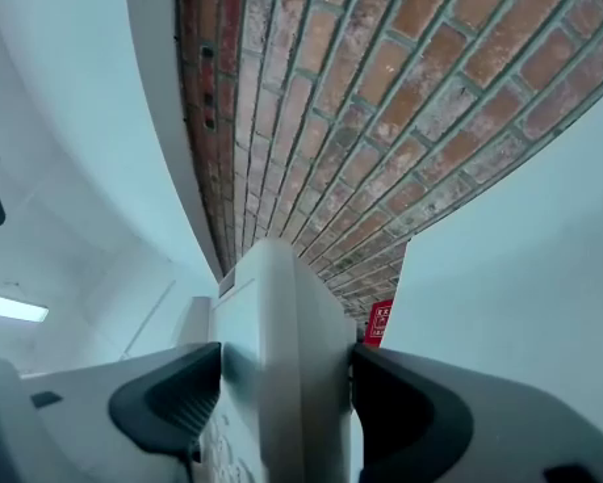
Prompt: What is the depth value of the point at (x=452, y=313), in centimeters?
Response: Its depth is about 26.5 centimeters.

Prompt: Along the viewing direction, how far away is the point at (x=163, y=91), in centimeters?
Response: I'd say 32.4 centimeters.

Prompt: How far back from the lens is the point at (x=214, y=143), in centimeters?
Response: The depth is 53.9 centimeters.

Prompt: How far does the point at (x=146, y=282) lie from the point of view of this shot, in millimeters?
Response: Its depth is about 2200 millimeters.

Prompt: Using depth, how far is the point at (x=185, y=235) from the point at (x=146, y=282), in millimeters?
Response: Around 1999 millimeters, point to point.

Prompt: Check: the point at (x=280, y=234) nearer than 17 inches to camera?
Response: Nope

